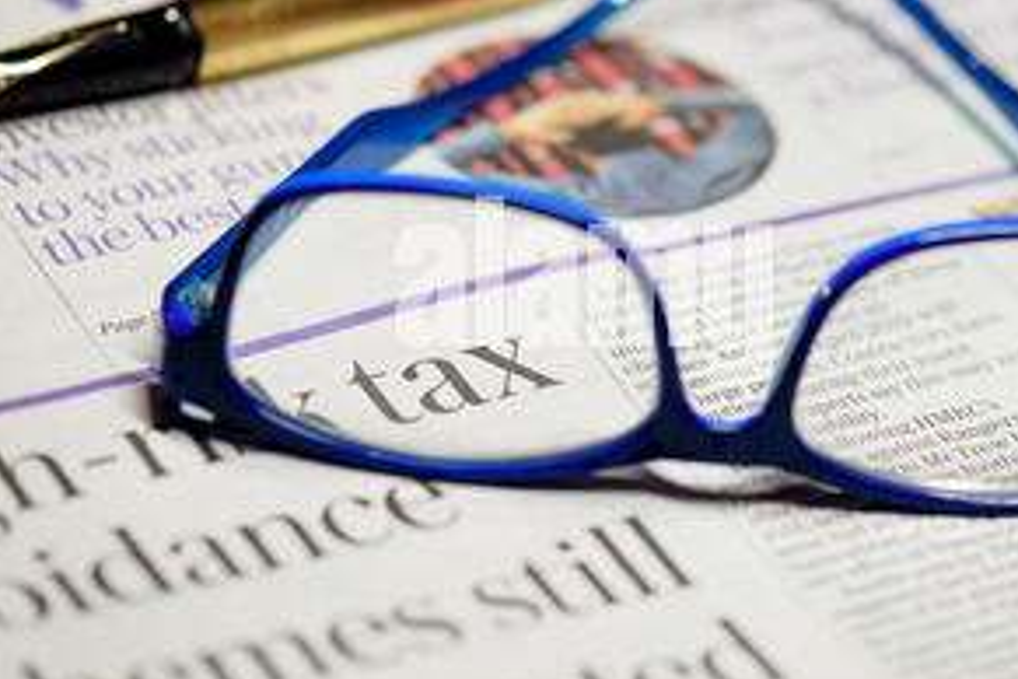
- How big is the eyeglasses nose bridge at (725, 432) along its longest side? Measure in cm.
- 1.6 centimeters
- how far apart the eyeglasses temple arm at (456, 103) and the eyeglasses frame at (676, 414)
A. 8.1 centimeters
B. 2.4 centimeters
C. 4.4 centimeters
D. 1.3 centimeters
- A
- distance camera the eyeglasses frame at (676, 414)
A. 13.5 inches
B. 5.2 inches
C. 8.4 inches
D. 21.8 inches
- A
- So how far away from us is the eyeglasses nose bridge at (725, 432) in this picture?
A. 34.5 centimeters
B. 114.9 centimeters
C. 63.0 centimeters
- A
